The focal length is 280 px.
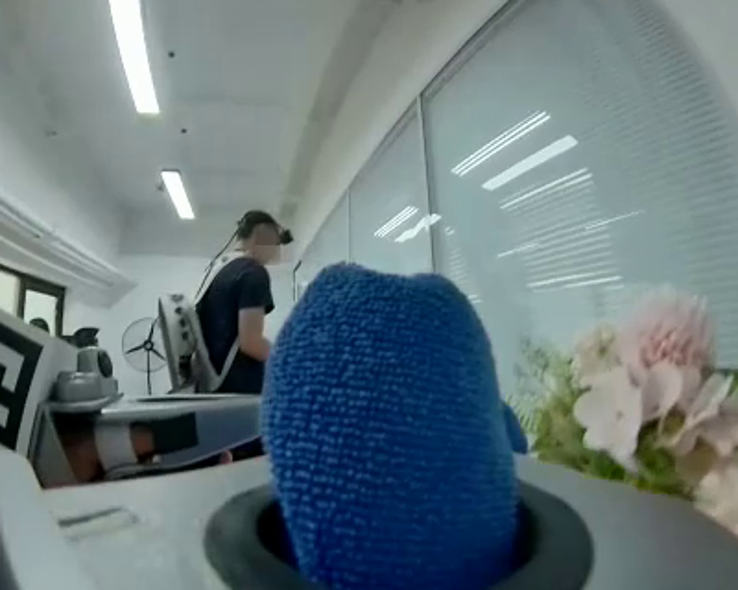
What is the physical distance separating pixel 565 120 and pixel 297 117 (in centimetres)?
248.0

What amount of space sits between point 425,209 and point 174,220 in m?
3.616

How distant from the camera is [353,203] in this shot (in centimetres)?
200.6

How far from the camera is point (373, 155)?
67.77 inches

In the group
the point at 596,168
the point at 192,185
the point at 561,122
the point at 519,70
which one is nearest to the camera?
the point at 596,168

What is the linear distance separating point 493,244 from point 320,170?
2.368 m

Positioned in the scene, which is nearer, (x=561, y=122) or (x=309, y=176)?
(x=561, y=122)

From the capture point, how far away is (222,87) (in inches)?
78.57

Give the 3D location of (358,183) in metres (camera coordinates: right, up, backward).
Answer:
(-0.084, 0.808, -1.945)

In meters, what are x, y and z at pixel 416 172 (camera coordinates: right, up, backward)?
(0.219, 0.601, -1.278)

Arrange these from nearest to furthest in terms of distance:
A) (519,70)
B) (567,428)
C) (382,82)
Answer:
(567,428) < (519,70) < (382,82)

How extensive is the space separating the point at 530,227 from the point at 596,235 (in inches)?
8.03

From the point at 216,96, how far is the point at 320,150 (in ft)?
3.667

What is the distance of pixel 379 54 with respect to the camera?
1702mm

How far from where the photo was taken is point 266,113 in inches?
91.00

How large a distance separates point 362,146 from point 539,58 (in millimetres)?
1382

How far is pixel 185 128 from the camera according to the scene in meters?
2.313

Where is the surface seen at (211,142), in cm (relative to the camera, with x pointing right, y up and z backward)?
(-166.3, 156.4, -254.0)

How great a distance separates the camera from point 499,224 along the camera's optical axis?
2.674 ft

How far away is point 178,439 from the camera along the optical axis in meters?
0.124

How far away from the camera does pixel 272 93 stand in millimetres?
2117

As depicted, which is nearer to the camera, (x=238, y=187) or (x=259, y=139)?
(x=259, y=139)

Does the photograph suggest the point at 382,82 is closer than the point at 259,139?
Yes
